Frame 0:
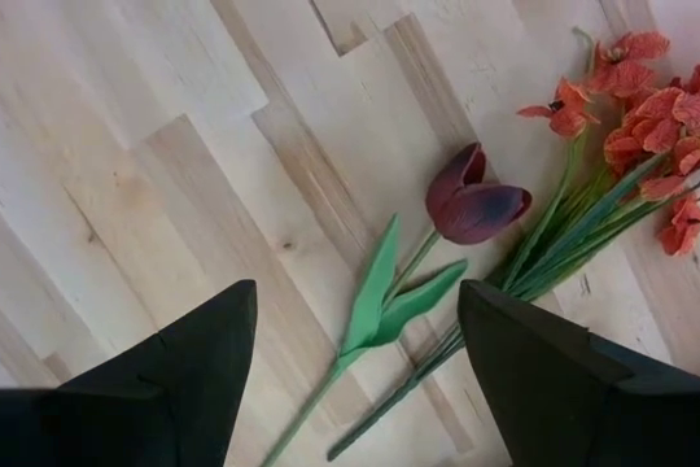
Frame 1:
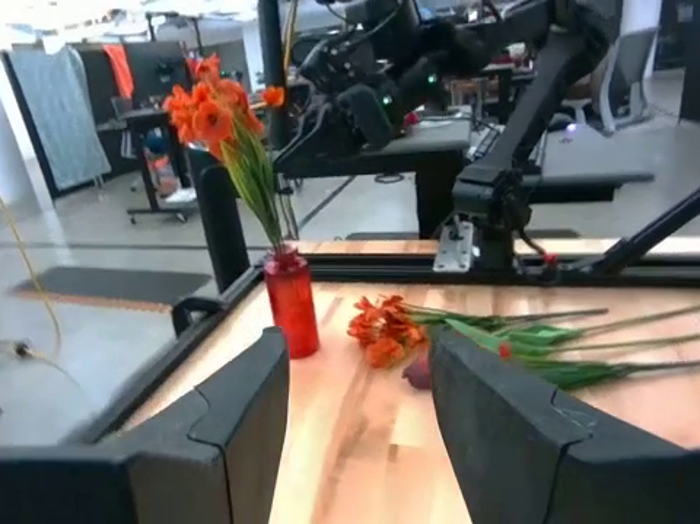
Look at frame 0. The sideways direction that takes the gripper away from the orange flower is left.
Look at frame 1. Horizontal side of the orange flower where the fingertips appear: right
